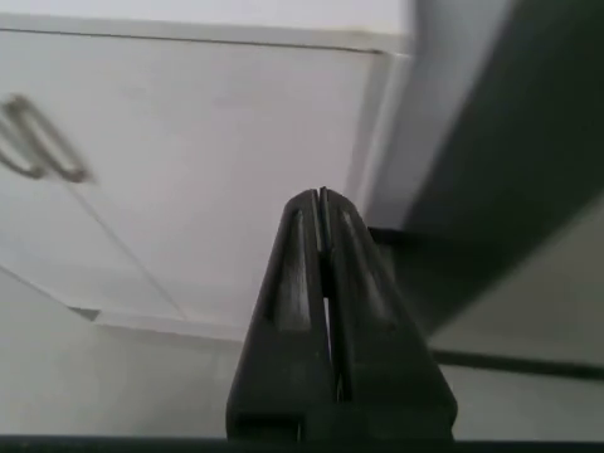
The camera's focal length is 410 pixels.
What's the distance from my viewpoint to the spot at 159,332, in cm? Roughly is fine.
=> Depth: 101 centimeters.
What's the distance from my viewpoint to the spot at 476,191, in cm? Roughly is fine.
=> Depth: 51 centimeters.
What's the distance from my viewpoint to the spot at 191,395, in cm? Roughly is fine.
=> Depth: 96 centimeters.
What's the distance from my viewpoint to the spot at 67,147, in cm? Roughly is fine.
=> Depth: 34 centimeters.
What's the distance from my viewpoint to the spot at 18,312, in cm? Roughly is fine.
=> Depth: 102 centimeters.
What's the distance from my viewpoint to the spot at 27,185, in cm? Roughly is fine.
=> Depth: 40 centimeters.
